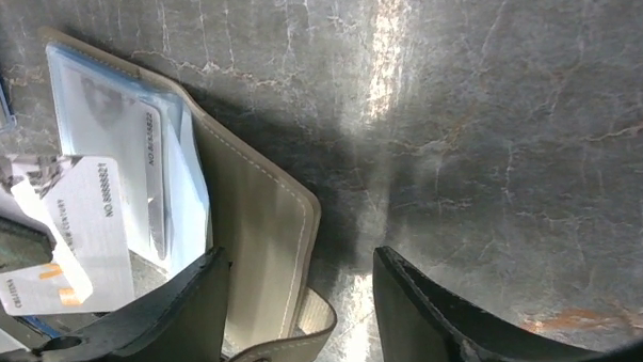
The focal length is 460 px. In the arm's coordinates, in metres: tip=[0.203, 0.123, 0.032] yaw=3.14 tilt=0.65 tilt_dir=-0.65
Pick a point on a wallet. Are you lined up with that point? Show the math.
Wallet: at (264, 208)
Where the gripper would land if it went straight down: (337, 220)
Gap right in the image ≈ -0.027 m
Gap up in the image ≈ 0.002 m
Image right, in the arm's axes = (cos(yaw), sin(yaw)) = (cos(3.14), sin(3.14)) = (-1.000, 0.002)
Image up, in the arm's axes = (-sin(yaw), cos(yaw)) = (-0.002, -1.000)
Move = gap right · image right + gap up · image up = -0.027 · (-1.000, 0.002) + 0.002 · (-0.002, -1.000) = (0.027, -0.002) m
New position = tip + move = (0.203, 0.123) + (0.027, -0.002) = (0.230, 0.121) m
Distance to move = √(0.027² + (-0.002)²) = 0.027 m
Lined up (within 0.02 m)? 0.027 ≥ 0.02, so no
